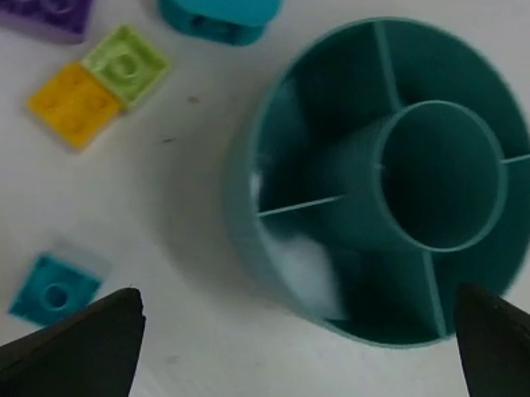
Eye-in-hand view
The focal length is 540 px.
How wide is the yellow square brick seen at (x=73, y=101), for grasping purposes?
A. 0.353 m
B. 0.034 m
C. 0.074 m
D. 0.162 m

B.

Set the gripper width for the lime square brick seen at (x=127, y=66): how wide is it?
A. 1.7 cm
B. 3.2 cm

B.

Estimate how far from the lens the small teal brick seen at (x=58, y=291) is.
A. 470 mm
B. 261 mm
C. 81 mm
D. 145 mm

B.

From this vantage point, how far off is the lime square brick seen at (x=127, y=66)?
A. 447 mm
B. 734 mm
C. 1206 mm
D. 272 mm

D.

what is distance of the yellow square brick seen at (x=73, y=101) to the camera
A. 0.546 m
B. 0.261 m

B.

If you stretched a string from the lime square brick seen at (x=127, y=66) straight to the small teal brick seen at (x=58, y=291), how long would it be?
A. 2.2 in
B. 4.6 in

B.

